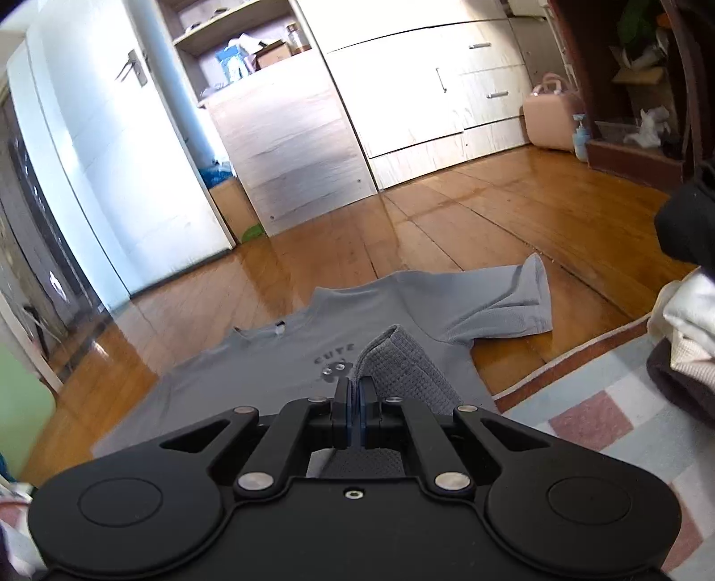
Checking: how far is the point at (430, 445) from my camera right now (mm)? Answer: 70 mm
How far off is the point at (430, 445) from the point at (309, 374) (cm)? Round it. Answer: 38 cm
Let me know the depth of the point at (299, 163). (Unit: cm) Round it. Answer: 106 cm
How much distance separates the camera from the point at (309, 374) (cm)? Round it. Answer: 44 cm
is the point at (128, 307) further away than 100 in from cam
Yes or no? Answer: no
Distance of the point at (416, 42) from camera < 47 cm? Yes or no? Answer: no
